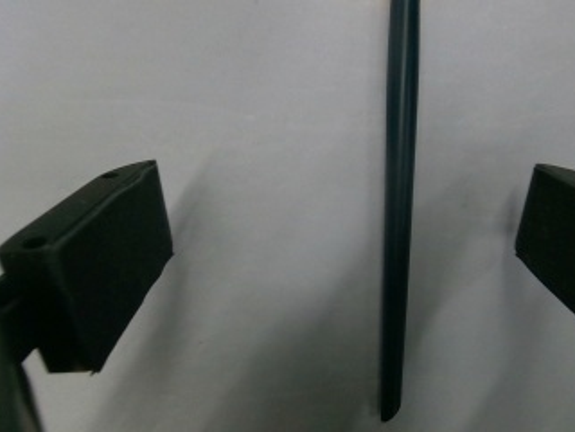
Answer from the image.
- At what distance from the camera does the spot at pixel [421, 288] appear?
- approximately 10cm
- Quick one: the spot at pixel [27, 261] or the spot at pixel [324, 204], which is farther out from the camera?
- the spot at pixel [324, 204]
- The spot at pixel [106, 312] and the spot at pixel [448, 301]: which is further from the camera?
- the spot at pixel [448, 301]
- What's the depth of the spot at pixel [299, 398] in this frame?
- approximately 11cm
- Next, the distance between the spot at pixel [324, 204] and the spot at pixel [299, 398].
- approximately 5cm
- Quick one: depth of the spot at pixel [561, 411]?
- approximately 10cm
- Estimate, in the real 3D scene, the distance from the spot at pixel [421, 288] to the spot at pixel [106, 312].
- approximately 8cm
- If you measured straight from the spot at pixel [561, 411] to the spot at pixel [27, 261] with a ruler, what would you get?
- approximately 13cm
